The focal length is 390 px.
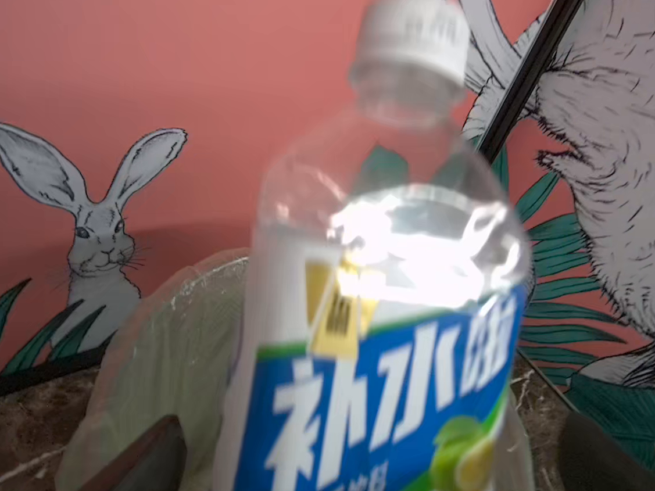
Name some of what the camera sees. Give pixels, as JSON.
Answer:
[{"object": "blue-and-white label", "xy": [382, 419]}]

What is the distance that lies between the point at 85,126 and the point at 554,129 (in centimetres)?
70.7

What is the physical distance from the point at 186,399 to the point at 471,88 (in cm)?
60.6

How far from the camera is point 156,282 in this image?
553 mm

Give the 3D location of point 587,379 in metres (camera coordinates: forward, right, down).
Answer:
(0.702, 0.486, 0.232)

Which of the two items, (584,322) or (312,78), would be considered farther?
(584,322)

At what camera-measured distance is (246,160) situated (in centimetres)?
50.7

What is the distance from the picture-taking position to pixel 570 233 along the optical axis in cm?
67.7

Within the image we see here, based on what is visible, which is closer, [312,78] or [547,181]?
[312,78]

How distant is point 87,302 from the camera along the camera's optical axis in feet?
1.686

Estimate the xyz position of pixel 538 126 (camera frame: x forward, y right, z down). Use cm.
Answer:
(68.8, 40.0, -21.0)

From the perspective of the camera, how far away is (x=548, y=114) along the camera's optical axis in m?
0.671

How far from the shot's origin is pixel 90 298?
1.683 ft

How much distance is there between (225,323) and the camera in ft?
1.112

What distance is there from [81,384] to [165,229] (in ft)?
0.628

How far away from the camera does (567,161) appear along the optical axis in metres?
0.658

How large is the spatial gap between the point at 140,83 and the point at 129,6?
0.065m

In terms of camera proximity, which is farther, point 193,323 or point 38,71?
point 38,71
